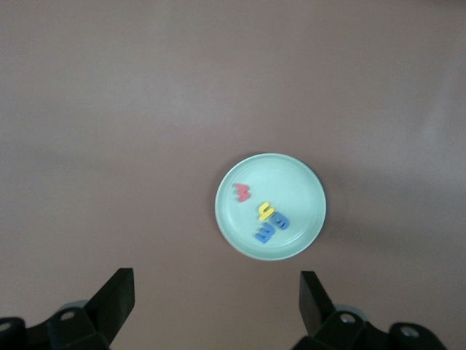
width (the green plate at (275,231)) = 8 inches
distance camera to the green plate at (275,231) = 21 inches
